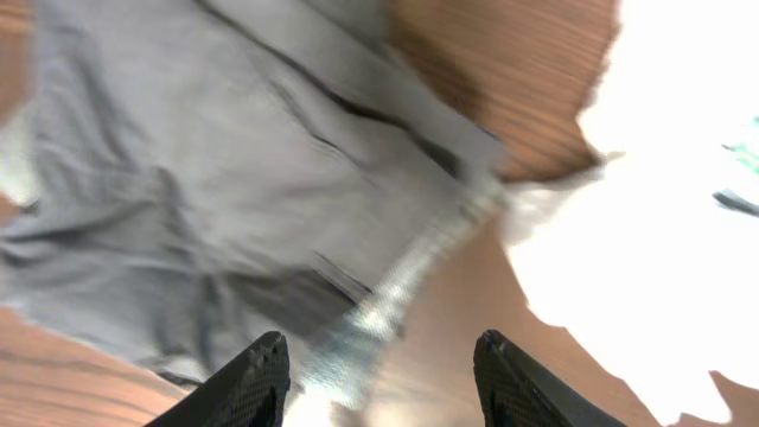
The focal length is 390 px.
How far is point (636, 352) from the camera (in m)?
0.33
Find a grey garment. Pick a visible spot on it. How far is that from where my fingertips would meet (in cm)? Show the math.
Where the fingertips would meet: at (378, 350), depth ≈ 9.5 cm
Grey garment: at (254, 155), depth ≈ 24.5 cm
Ahead = object depth - fingertip depth = 24.5 - 9.5 = 15.0 cm
Right of the fingertips ≈ -8.1 cm
Down from the fingertips ≈ -7.1 cm
Total distance = √(ahead² + right² + down²) = √(15.0² + (-8.1)² + (-7.1)²) = 18.5 cm
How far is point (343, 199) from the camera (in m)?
0.25
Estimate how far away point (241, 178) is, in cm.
24.2
